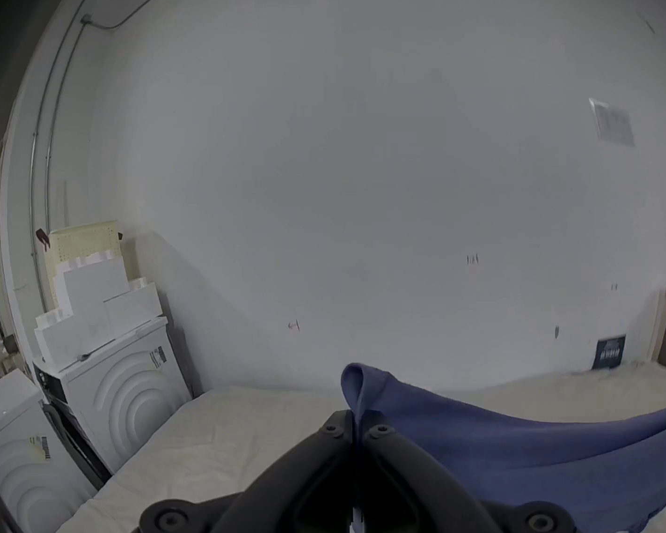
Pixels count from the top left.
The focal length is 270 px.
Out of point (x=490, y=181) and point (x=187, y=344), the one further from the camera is point (x=187, y=344).
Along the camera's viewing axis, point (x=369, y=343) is 900 millimeters out.
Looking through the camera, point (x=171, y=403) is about 941 millimeters away.
